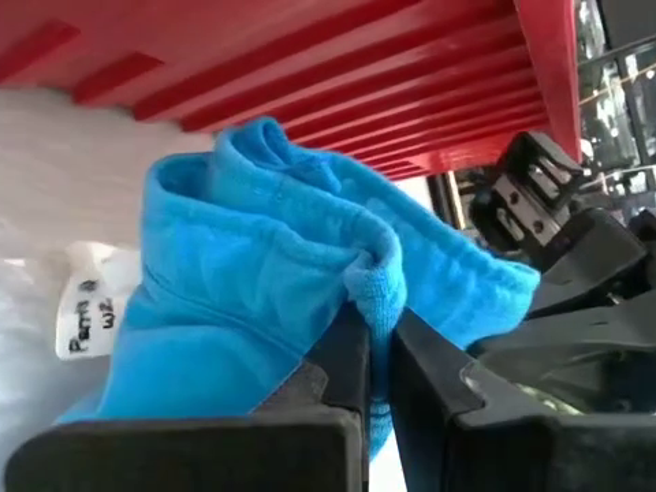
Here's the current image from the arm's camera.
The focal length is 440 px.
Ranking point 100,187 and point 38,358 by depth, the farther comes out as point 100,187.
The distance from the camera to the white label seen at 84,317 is 206 millimeters.
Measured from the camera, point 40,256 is 196 millimeters away.
